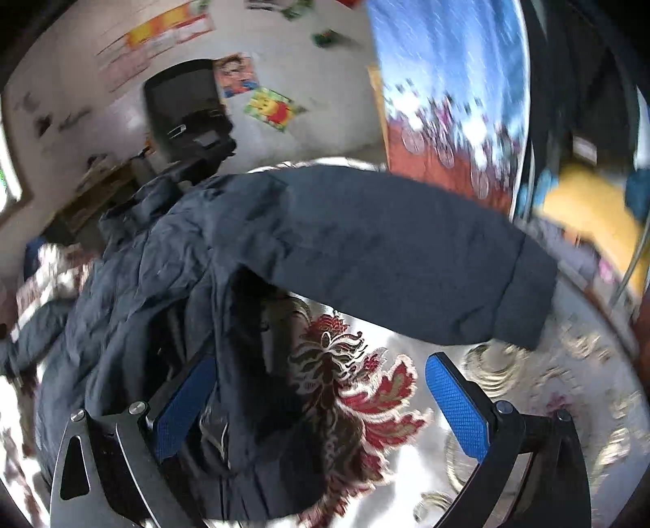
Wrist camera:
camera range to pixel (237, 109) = 149.3 cm
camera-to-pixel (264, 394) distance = 14.7 cm
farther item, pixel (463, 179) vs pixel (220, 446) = Pixel (463, 179)
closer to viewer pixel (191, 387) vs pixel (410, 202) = Pixel (191, 387)
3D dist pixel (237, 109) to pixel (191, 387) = 204.4 cm
